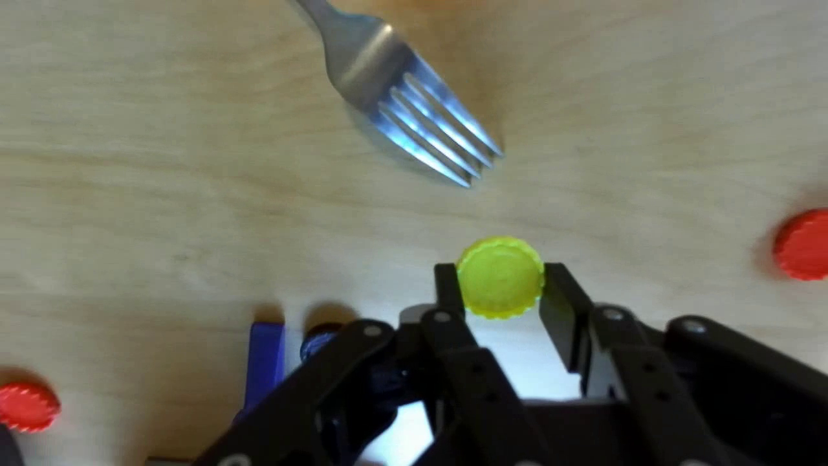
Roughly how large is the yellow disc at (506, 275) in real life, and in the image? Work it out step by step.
Actual size: about 2.8 cm
Edge pixels: (460, 285), (543, 268)
Apparent size = sqrt((543 - 460)^2 + (285 - 268)^2) = 85 px
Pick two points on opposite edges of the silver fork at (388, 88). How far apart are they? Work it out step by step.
Actual size: about 2.7 cm
Edge pixels: (363, 113), (420, 57)
Apparent size = sqrt((420 - 363)^2 + (113 - 57)^2) = 80 px
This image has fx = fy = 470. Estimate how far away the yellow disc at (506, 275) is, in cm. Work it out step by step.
Depth = focal length * actual size / apparent size = 470 * 2.8 / 85 = 15.5 cm
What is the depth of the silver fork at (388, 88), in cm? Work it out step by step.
Depth = focal length * actual size / apparent size = 470 * 2.7 / 80 = 15.9 cm
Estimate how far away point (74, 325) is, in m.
0.23
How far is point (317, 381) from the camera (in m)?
0.10
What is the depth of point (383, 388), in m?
0.12
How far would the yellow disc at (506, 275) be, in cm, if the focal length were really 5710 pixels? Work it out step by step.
Depth = focal length * actual size / apparent size = 5710 * 2.8 / 85 = 188.1 cm
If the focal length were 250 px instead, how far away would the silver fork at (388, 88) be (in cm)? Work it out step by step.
Depth = focal length * actual size / apparent size = 250 * 2.7 / 80 = 8.4 cm
